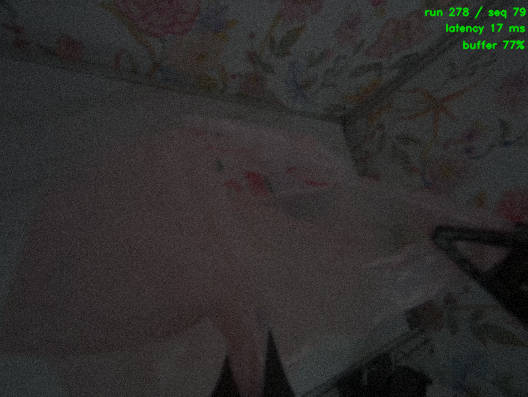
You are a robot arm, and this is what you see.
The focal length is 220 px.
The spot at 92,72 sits 48.5cm from the camera.
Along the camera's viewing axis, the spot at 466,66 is 65.1cm out.
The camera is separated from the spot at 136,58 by 51.6cm.
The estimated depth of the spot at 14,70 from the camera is 39.9cm.
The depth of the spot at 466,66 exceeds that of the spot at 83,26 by 22.0cm.
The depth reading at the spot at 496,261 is 21.1cm.
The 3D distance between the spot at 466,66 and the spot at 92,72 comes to 98.3cm.
